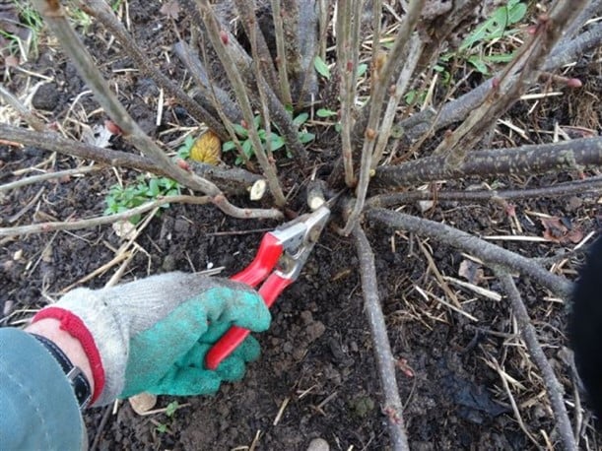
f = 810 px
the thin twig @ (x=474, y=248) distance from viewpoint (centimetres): 73
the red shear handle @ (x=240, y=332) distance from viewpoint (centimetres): 80
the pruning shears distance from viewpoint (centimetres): 81
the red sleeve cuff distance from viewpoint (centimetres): 72
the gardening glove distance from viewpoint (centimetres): 76
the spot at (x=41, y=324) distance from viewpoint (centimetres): 72
